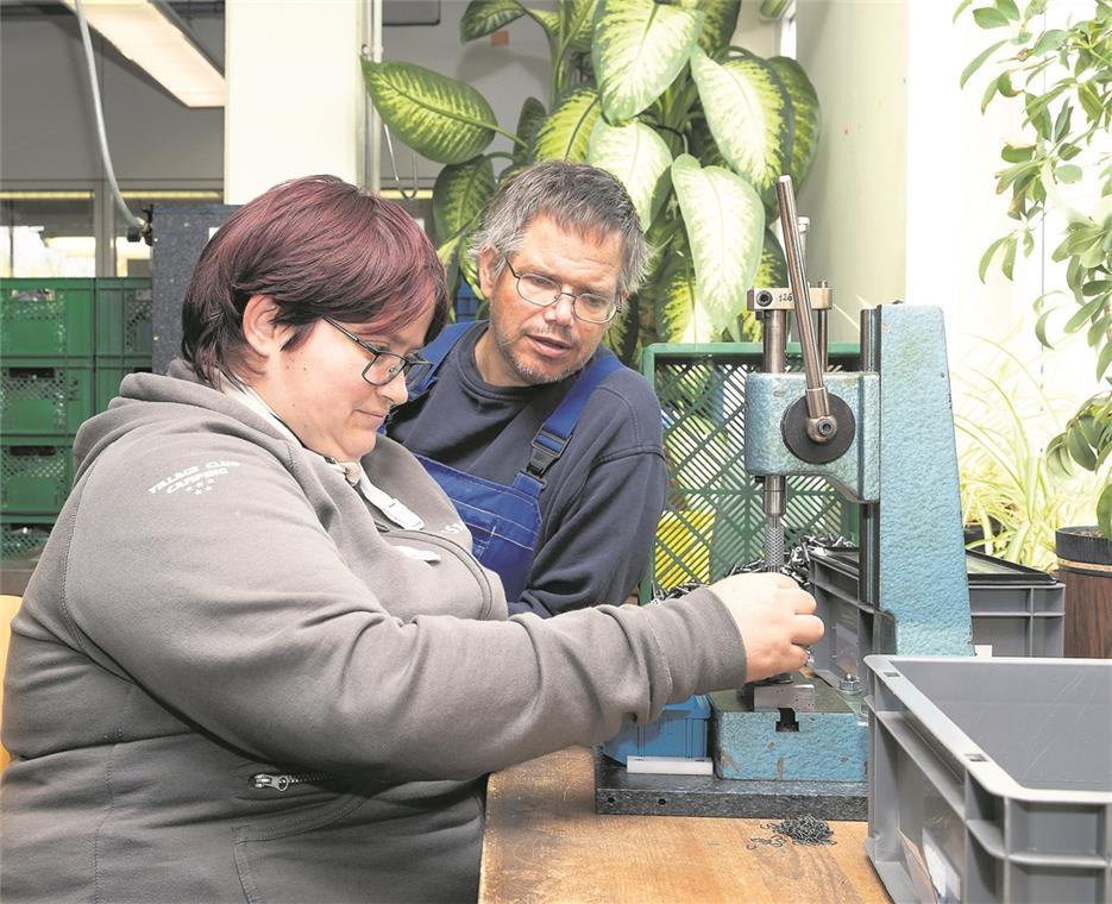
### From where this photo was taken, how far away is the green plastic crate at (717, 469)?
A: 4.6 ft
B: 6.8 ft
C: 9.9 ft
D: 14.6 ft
B: 6.8 ft

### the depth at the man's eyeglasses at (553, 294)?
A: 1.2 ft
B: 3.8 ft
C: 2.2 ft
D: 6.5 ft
D: 6.5 ft

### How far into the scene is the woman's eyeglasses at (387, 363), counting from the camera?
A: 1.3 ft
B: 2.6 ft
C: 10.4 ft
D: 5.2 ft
D: 5.2 ft

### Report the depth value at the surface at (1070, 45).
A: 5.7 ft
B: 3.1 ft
A: 5.7 ft

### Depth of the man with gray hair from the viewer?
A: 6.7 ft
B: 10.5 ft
A: 6.7 ft

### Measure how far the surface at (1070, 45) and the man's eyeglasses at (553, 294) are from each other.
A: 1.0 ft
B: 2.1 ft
B: 2.1 ft

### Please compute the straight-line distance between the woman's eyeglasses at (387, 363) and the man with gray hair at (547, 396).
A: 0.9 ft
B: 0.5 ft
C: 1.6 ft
C: 1.6 ft

